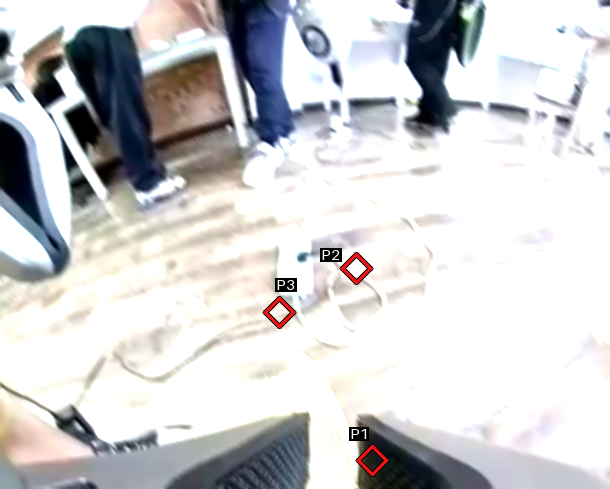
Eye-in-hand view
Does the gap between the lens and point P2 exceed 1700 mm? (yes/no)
no

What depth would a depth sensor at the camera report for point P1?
The camera is separated from point P1 by 59 mm.

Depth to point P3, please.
The photo places point P3 at a depth of 650 mm.

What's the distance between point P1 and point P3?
The actual distance between point P1 and point P3 is close to 609 mm.

